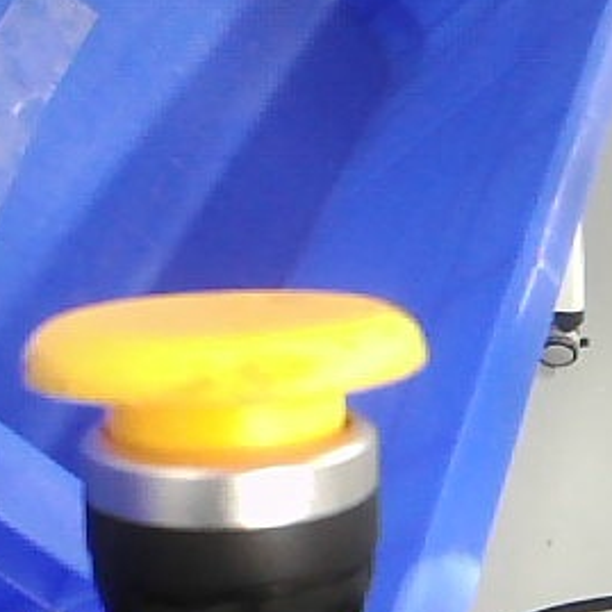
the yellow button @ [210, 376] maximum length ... 1.3 in
